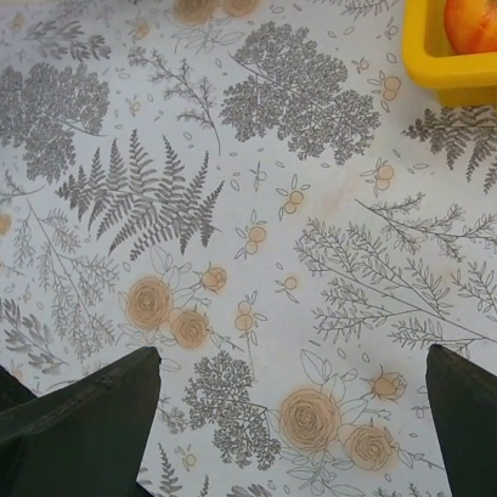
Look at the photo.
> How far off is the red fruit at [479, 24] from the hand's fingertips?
The separation between the fingertips and the red fruit at [479, 24] measures 20.0cm.
